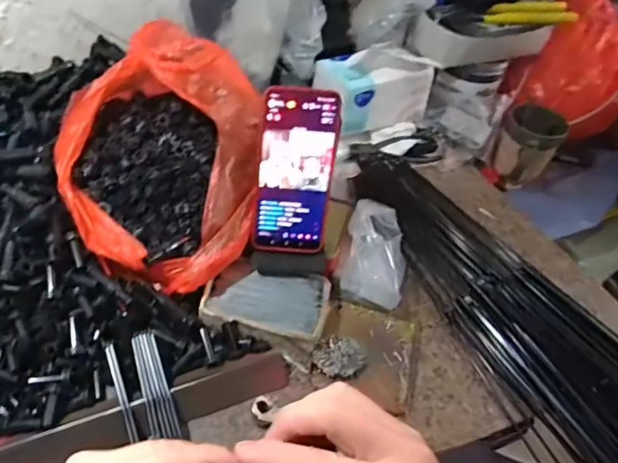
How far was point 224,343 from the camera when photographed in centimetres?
50.5

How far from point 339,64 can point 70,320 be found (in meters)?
0.499

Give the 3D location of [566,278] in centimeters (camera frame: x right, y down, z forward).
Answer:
(30.4, 6.3, 67.3)

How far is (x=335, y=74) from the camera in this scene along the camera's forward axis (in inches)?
28.90

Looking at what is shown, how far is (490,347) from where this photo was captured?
57.5cm

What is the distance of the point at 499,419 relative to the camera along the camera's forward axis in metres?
0.524

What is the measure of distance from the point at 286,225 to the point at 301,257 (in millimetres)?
40

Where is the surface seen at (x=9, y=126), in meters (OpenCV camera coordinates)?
(-0.391, -0.136, 0.619)

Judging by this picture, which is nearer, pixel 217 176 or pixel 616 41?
pixel 217 176

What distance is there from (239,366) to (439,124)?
20.10 inches

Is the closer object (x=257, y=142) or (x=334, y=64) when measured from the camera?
(x=257, y=142)

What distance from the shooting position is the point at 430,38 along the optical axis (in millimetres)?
816

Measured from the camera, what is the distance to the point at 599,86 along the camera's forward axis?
85.6 cm

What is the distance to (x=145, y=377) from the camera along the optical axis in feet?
1.470

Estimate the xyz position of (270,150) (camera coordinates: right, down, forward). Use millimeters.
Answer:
(-44, -79, 521)

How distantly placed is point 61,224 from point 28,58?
0.339 metres

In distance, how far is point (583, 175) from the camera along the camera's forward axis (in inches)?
37.61

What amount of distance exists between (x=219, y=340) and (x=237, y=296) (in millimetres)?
54

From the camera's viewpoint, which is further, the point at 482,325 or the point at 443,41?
the point at 443,41

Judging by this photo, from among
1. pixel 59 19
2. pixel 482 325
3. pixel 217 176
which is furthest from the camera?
pixel 59 19

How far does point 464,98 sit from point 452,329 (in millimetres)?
409

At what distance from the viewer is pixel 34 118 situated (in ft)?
2.014

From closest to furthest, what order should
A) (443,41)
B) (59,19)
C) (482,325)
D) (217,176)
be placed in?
(217,176)
(482,325)
(59,19)
(443,41)
